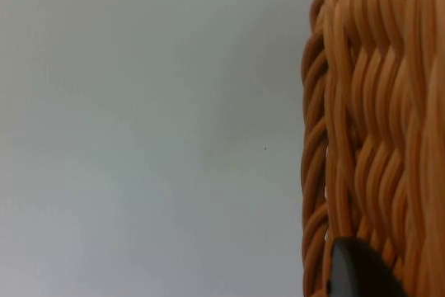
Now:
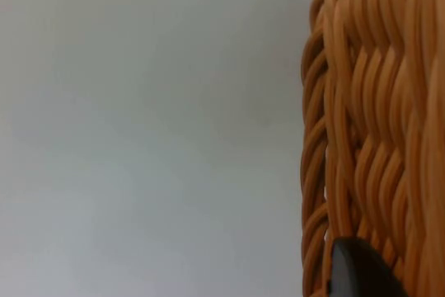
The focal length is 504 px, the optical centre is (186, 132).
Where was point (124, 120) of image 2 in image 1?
[77, 152]
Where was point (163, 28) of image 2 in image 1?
[112, 67]
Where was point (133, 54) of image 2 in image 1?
[84, 91]
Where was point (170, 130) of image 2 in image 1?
[121, 161]
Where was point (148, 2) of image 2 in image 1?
[98, 43]
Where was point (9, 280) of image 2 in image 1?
out of view
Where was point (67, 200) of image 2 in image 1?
[21, 229]
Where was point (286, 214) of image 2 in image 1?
[235, 237]
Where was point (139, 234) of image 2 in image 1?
[93, 260]
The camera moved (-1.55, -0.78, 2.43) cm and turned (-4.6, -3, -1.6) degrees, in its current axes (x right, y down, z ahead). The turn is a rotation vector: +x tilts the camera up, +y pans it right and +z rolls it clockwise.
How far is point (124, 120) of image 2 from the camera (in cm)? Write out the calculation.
In image 1: (77, 152)
Lens distortion: small
Corrected for the turn = (77, 152) rotated by (4.6, 3, 1.6) degrees = (104, 109)
Disparity in x = 104 − 124 = -20 px
Pixels from centre = 104 − 186 = -82 px
Depth = (focal length × move right − pixels from centre × move ahead) ÷ disparity = (504 × (-1.55) − (-82) × 2.43) ÷ (-20) = (-781.2 − (-199.26)) ÷ (-20) = -581.94 ÷ (-20) = 29.1 cm
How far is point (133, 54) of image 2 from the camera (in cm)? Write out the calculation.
In image 1: (84, 91)
Lens distortion: small
Corrected for the turn = (84, 91) rotated by (4.6, 3, 1.6) degrees = (112, 48)
Disparity in x = 112 − 133 = -21 px
Pixels from centre = 112 − 186 = -74 px
Depth = (focal length × move right − pixels from centre × move ahead) ÷ disparity = (504 × (-1.55) − (-74) × 2.43) ÷ (-21) = (-781.2 − (-179.82)) ÷ (-21) = -601.38 ÷ (-21) = 28.6 cm
